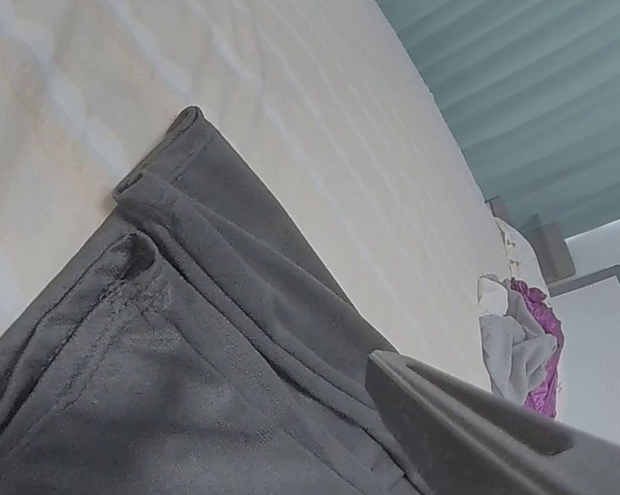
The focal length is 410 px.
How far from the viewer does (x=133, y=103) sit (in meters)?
0.179

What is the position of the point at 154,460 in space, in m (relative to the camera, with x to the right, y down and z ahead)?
(-0.051, 0.080, 0.136)

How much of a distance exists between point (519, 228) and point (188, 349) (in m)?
2.065

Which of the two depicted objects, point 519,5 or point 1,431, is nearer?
point 1,431

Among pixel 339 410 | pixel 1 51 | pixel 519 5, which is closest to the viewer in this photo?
pixel 1 51

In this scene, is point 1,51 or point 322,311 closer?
point 1,51

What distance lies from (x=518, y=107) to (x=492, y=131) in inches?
5.56

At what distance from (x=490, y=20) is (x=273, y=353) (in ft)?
5.241

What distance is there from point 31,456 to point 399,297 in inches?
14.35

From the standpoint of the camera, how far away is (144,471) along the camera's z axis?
0.432ft

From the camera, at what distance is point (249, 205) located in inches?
8.75

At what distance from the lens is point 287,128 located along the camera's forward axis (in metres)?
0.314

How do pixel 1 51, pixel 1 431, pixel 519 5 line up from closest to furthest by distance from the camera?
pixel 1 431 → pixel 1 51 → pixel 519 5

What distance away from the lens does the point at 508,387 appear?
2.361ft

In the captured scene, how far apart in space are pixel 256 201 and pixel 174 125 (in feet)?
0.205

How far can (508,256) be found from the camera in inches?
61.12

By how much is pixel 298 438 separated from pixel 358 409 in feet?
0.221

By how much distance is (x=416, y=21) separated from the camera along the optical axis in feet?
4.611

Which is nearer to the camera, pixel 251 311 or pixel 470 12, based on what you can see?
pixel 251 311

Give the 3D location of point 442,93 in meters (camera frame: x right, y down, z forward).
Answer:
(0.551, -0.582, 1.573)

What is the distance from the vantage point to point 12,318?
0.354ft

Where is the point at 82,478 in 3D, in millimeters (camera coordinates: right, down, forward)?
(-67, 79, 112)

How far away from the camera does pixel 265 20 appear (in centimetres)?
35.3
